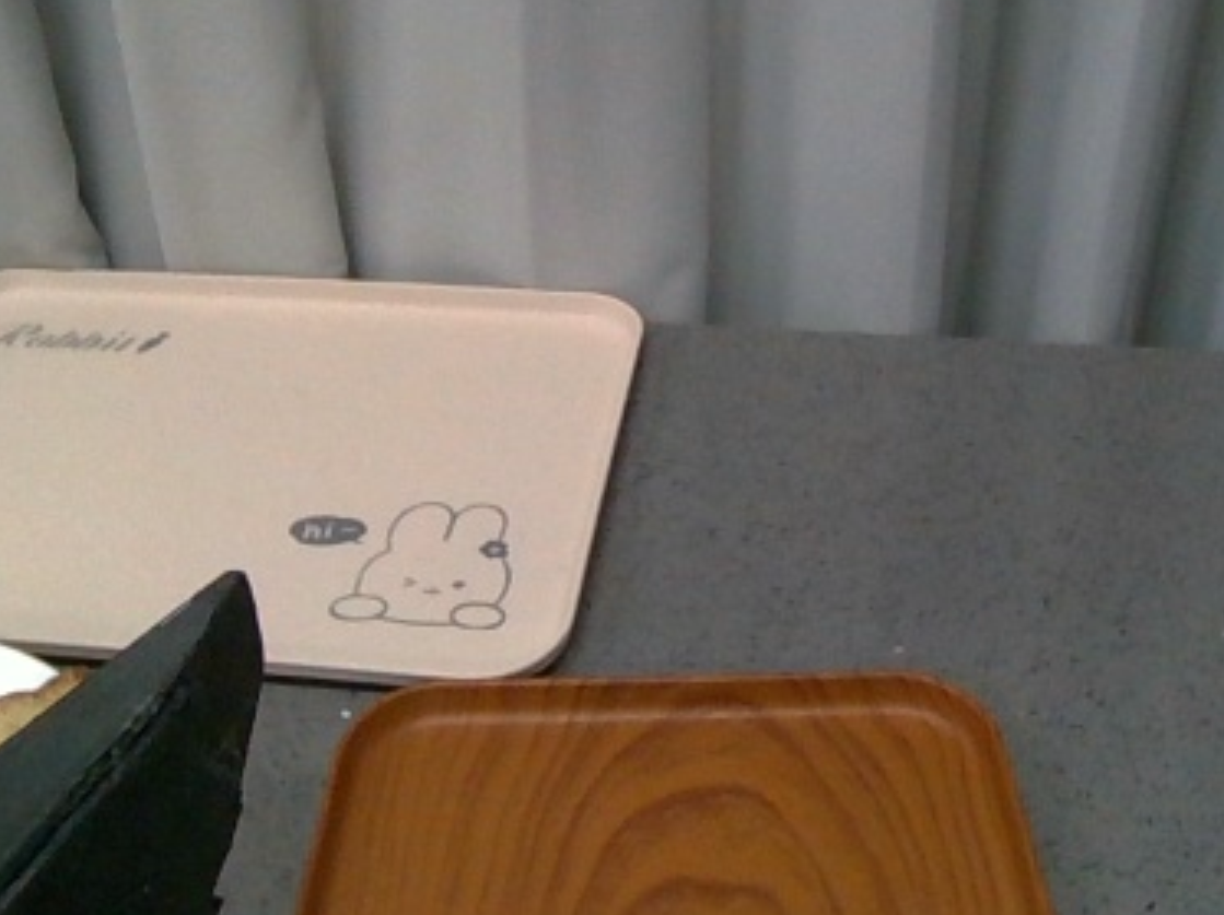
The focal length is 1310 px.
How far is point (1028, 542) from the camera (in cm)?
54.3
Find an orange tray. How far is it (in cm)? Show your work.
Position in the image: (579, 877)
Edges: (306, 877), (1038, 877)
Apparent span = 1038 - 306 = 732 px
Real span ≈ 22.6 cm
Distance from the camera = focal length · real span / apparent span = 1310 · 22.6 / 732 = 40.4 cm
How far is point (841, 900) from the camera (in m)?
0.397
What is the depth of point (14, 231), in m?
0.701
